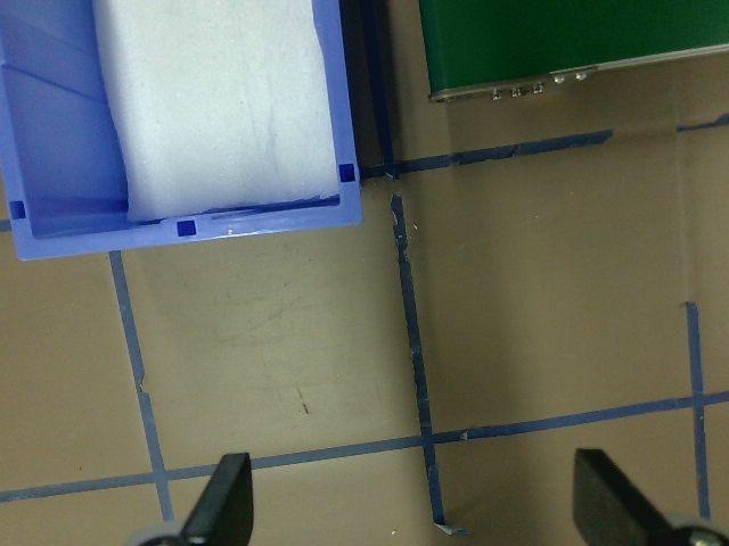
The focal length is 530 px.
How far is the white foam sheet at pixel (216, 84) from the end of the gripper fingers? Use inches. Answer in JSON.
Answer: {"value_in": 13.1}
